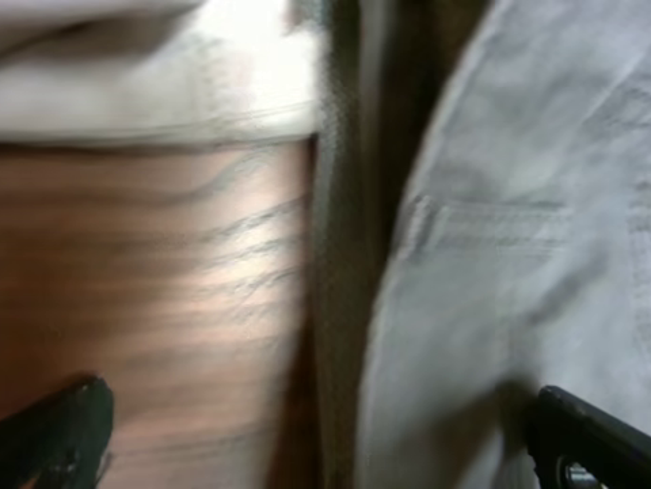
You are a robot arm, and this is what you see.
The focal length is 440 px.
Q: distance between the spot at pixel (353, 175) and the spot at pixel (56, 245)? In centimeters, please. Roughly is fine.
=> 7 centimetres
Q: distance between the spot at pixel (53, 238) and the spot at pixel (225, 361)? In centimeters, please. Roughly is fine.
=> 5 centimetres
Q: distance between the spot at pixel (266, 212) and the spot at pixel (91, 272)? In centimeters, please. Roughly is fine.
=> 4 centimetres
